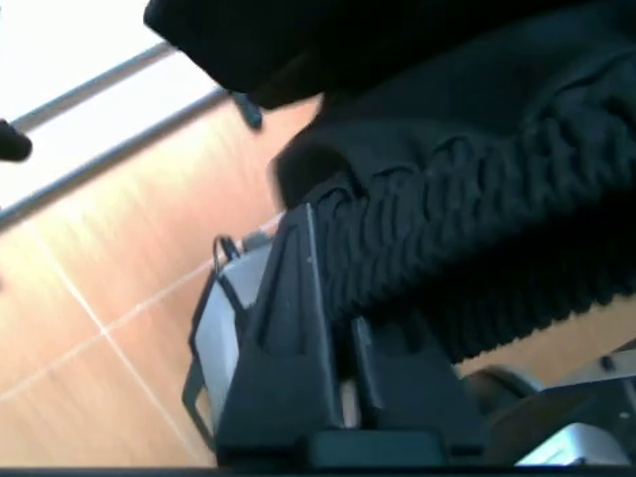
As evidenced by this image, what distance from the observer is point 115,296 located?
1071 millimetres

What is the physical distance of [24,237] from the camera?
3.266ft

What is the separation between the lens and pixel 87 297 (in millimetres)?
1051

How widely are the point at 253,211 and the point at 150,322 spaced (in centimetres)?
38.9

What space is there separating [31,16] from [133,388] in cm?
91.4

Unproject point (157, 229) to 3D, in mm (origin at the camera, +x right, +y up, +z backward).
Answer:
(-405, 23, -1082)

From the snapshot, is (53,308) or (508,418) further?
(53,308)

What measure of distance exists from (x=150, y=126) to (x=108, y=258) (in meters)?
0.342

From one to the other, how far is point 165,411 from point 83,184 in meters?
0.614

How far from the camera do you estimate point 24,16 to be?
93.9 cm

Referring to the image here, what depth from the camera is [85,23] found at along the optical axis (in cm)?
98.0

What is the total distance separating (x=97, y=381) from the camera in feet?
3.511

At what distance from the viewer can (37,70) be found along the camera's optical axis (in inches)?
37.70

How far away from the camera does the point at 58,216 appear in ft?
3.315

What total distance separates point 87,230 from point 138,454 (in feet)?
1.939

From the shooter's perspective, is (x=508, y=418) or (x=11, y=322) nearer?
(x=508, y=418)

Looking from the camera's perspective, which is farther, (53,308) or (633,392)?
(53,308)

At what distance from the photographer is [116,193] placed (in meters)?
1.043

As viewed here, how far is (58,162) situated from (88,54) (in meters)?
0.261

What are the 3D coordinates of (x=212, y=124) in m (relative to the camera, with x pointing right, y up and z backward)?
(-0.267, 0.285, -1.096)

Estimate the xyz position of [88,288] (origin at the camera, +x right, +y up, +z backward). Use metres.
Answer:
(-0.568, -0.124, -1.050)
